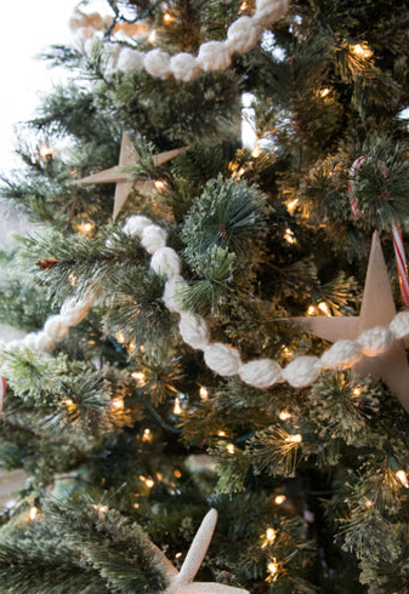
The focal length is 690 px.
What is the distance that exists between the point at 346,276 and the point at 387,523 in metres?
0.26

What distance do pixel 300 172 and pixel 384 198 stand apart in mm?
144

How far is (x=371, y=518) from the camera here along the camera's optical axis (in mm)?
548

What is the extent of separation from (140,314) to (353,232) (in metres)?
0.23

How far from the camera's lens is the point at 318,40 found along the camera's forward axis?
0.63m

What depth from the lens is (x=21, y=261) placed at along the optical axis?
2.48 feet

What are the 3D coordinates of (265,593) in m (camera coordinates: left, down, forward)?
(-0.07, 0.32, 0.72)

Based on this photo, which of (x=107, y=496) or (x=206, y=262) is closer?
(x=206, y=262)

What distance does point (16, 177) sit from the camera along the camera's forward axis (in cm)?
80

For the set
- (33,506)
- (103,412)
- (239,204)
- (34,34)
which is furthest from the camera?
(34,34)

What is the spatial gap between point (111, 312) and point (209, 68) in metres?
0.24

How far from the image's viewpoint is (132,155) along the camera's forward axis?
0.72m

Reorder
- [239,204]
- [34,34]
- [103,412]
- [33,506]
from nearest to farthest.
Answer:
1. [239,204]
2. [103,412]
3. [33,506]
4. [34,34]

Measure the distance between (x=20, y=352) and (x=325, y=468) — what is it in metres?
0.33

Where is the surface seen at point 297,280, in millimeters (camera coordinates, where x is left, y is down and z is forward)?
(-92, -16, 687)

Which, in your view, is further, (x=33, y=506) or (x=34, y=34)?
(x=34, y=34)

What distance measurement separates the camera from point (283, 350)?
0.62 m

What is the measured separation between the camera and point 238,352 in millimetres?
602

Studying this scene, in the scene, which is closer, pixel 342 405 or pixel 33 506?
pixel 342 405

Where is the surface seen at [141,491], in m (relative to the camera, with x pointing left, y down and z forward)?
(0.07, 0.23, 0.78)

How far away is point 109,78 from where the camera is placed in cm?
72

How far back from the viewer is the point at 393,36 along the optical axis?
2.15 ft

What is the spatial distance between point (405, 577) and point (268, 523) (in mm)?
144
